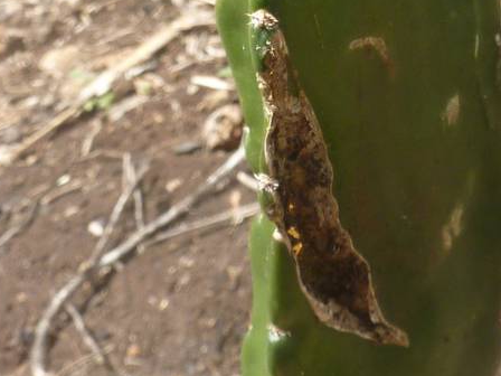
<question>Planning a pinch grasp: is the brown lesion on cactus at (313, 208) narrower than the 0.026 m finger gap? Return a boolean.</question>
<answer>True</answer>
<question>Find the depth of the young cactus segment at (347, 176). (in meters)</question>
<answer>0.348 m.</answer>
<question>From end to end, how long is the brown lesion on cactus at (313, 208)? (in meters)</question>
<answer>0.063 m.</answer>
